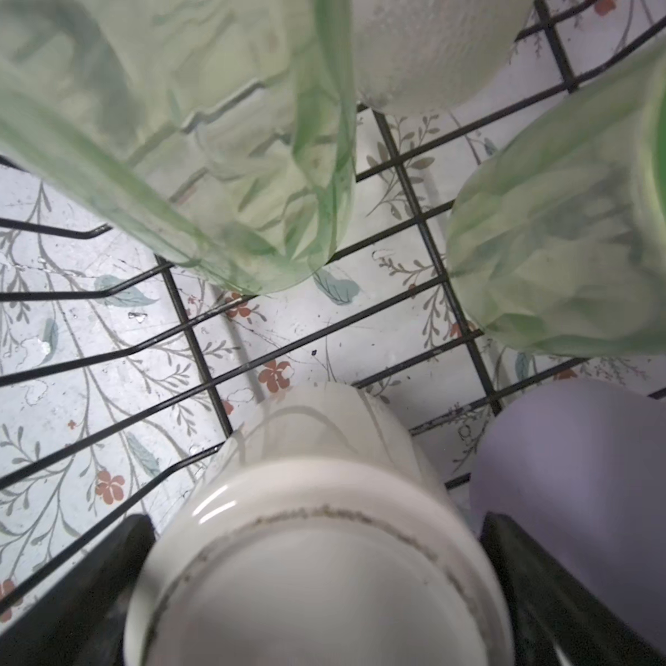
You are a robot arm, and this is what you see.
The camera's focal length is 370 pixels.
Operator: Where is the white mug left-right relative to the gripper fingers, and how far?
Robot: left by 4 mm
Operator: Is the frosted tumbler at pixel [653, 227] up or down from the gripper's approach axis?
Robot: up
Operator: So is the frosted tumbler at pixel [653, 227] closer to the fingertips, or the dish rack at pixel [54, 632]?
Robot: the dish rack
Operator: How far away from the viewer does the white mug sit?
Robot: about 66 mm
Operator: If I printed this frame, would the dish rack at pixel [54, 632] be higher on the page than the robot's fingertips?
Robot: no
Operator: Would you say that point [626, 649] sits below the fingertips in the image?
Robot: yes
